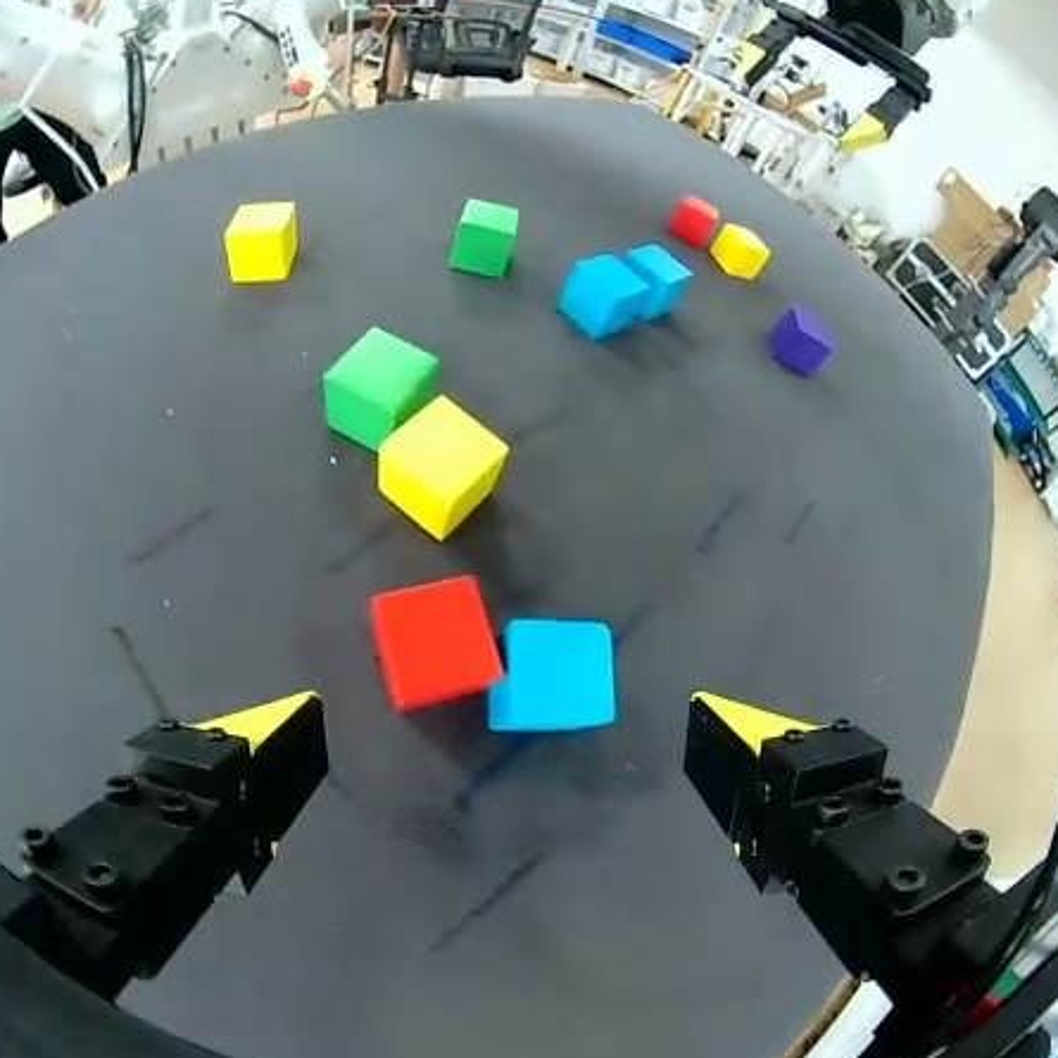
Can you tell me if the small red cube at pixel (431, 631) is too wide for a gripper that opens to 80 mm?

nope

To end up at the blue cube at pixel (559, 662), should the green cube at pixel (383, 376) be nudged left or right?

right

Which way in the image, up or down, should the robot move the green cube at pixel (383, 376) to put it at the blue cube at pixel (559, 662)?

down

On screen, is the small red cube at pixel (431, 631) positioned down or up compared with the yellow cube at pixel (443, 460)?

down

